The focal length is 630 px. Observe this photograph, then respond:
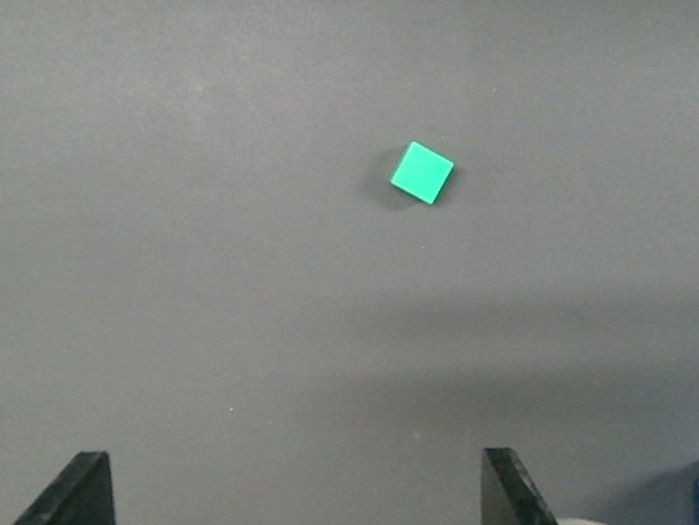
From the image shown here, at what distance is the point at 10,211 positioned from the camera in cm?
50.7

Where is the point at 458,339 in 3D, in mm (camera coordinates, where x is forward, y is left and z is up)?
(523, -90, -64)

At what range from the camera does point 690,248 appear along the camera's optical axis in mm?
513

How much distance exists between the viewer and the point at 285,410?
532 millimetres

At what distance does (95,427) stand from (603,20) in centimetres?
53.0

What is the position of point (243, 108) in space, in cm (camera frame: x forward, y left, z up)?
(49.6, 8.4, 12.2)

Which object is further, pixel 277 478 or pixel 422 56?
pixel 277 478

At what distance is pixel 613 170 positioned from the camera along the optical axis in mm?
504

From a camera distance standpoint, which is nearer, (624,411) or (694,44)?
(694,44)

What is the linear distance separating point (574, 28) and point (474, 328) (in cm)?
24.8

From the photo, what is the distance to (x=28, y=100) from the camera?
49.4cm

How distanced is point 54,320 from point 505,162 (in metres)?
0.39

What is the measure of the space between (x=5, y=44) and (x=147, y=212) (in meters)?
0.17

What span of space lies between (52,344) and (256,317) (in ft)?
0.57

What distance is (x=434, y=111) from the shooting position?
497 millimetres

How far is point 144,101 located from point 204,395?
24.5 centimetres

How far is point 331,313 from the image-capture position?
520mm

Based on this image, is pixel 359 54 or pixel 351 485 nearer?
pixel 359 54

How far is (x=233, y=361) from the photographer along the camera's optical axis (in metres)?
0.53

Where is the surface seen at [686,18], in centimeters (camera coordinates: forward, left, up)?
(48.6, -26.1, 18.9)

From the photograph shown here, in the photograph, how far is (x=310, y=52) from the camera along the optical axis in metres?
0.49
